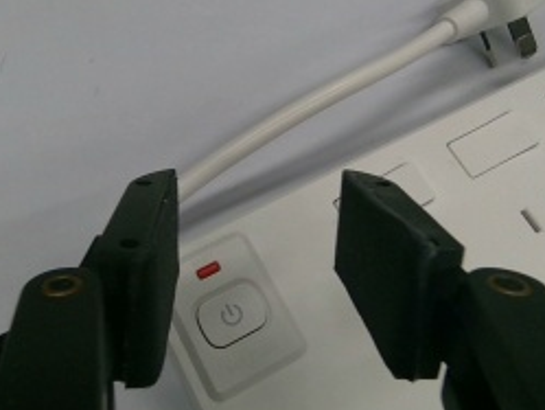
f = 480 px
| farthest of the spot at (357, 73) and the spot at (370, 362) | The spot at (357, 73) |
| farther from viewpoint the spot at (189, 345) vs the spot at (451, 209) | The spot at (451, 209) |
| depth at the spot at (261, 264) | 14 centimeters |
| d(the spot at (189, 345), the spot at (31, 262)) | 7 centimeters |
| camera depth of the spot at (508, 90) | 17 centimeters |
| measured depth of the spot at (31, 262) | 15 centimeters |
| spatial distance the spot at (370, 362) to the spot at (508, 90) | 11 centimeters |
